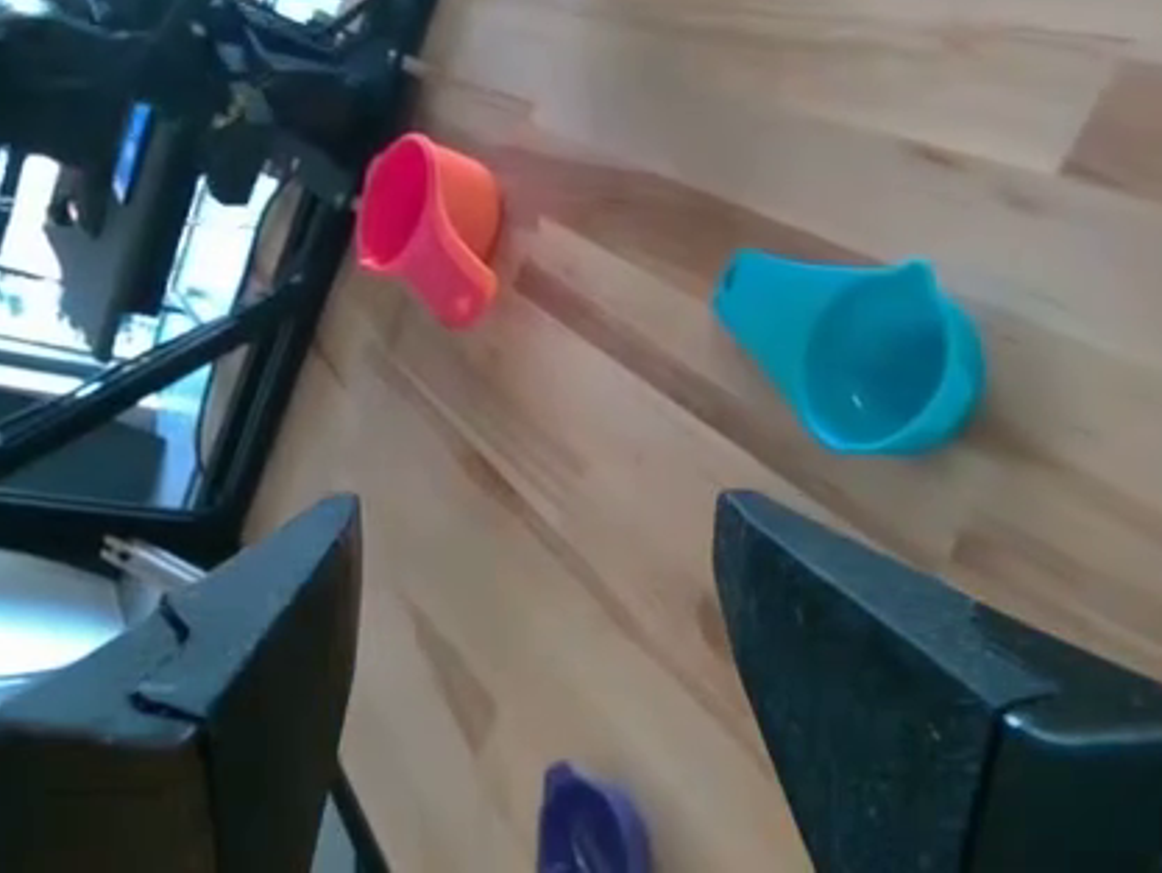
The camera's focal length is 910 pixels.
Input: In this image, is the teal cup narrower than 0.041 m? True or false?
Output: false
